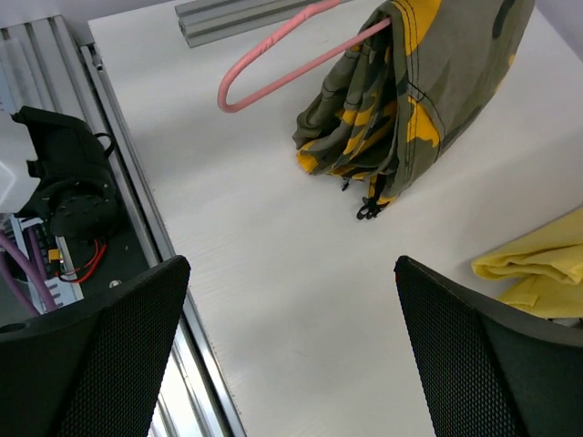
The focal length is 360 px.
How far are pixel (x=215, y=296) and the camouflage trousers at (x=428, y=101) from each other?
About 29.2 cm apart.
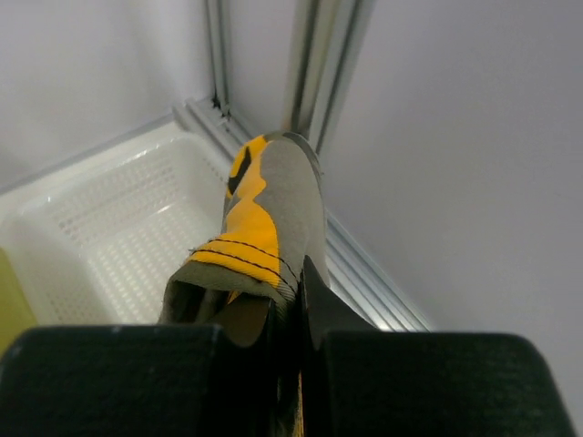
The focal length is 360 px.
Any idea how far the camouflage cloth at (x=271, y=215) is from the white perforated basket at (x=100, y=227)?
approx 45.9 cm
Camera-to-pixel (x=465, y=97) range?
About 29.6 cm.
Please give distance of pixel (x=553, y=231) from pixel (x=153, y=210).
That's roughly 49.4 cm.
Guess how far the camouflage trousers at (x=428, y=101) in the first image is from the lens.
30.5 cm from the camera.
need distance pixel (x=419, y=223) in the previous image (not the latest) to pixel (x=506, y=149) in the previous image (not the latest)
Straight line: 18.8 cm.
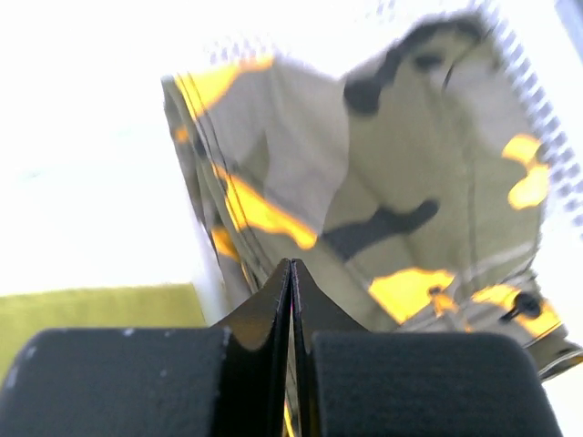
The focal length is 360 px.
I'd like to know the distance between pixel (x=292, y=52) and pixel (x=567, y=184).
Estimated: 24.9 cm.
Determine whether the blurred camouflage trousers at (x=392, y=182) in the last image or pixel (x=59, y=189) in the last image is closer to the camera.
Pretty sure it's the blurred camouflage trousers at (x=392, y=182) in the last image.
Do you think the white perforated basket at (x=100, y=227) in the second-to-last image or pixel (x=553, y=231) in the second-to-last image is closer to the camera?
Closer: pixel (x=553, y=231) in the second-to-last image
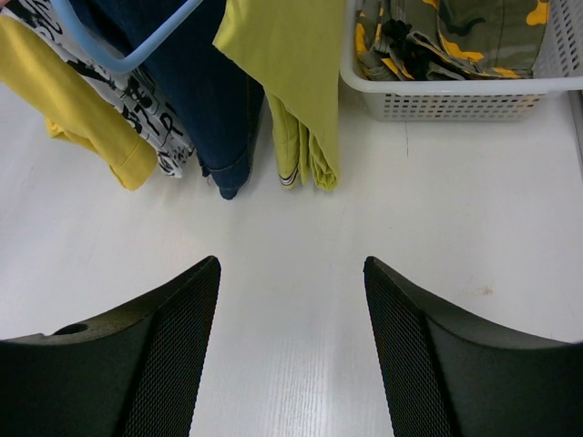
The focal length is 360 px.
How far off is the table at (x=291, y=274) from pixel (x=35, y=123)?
roughly 51.3 cm
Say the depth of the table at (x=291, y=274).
41.7 cm.
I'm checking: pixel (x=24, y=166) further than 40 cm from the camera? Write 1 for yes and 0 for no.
1
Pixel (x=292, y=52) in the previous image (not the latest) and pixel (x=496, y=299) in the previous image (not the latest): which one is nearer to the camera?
Pixel (x=496, y=299) in the previous image (not the latest), by the look of it.
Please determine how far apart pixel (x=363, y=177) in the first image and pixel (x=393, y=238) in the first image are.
My estimate is 8.9 cm.
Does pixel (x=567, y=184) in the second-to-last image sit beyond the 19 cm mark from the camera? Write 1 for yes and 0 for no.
1
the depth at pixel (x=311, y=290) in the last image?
Around 40.6 cm.
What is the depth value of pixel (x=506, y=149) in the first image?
About 50.9 cm from the camera.
